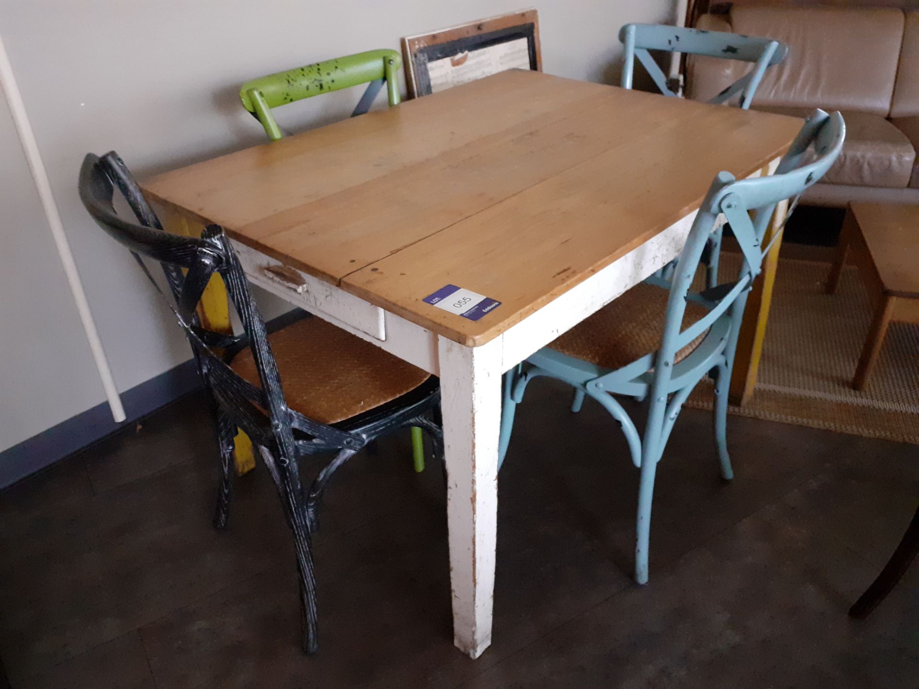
The camera sees the black cross-back chair @ (233, 387) at a depth of 2.0 m.
Between the white painted table leg @ (471, 483) and the sofa cushion @ (828, 56), the nearer to the camera turns out to be the white painted table leg.
Comparing the point at (312, 84) with the pine kitchen table @ (473, 236), the nearer to the camera is the pine kitchen table @ (473, 236).
In this image, the depth of the point at (711, 0) is roughly 4.4 m.
